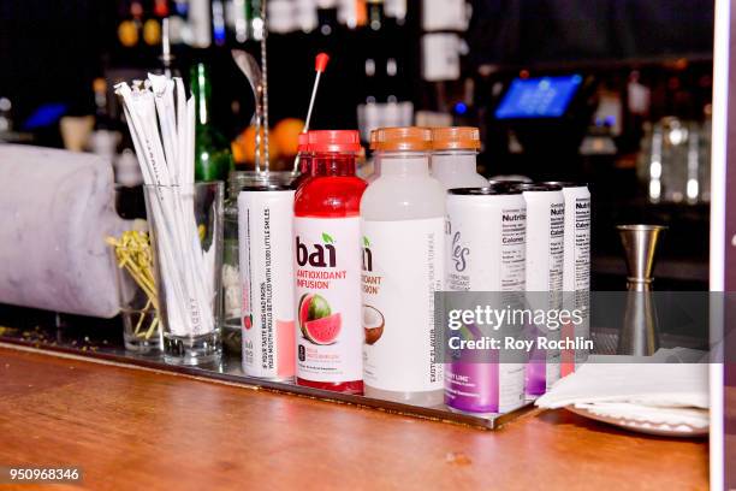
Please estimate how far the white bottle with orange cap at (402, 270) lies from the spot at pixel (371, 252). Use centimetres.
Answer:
2.9 cm
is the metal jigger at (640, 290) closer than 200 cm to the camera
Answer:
yes
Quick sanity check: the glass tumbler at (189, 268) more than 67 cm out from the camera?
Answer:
yes
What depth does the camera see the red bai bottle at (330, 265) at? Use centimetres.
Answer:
99.0 cm
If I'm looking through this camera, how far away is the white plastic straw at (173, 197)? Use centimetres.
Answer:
108.6 cm
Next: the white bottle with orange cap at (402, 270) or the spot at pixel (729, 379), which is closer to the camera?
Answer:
the spot at pixel (729, 379)
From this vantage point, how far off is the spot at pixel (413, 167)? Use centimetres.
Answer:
95.9 cm
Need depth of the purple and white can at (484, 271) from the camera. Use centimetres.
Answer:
92.5 cm
